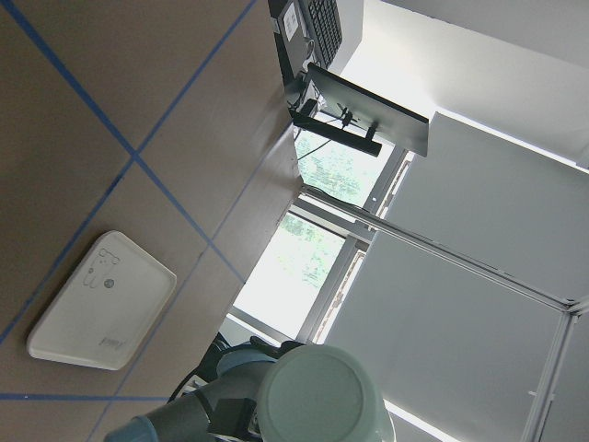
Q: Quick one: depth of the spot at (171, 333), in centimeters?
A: 99.4 cm
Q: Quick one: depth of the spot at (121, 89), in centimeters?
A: 57.0 cm
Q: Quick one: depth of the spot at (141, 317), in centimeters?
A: 84.0 cm
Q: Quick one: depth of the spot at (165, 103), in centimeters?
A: 65.4 cm
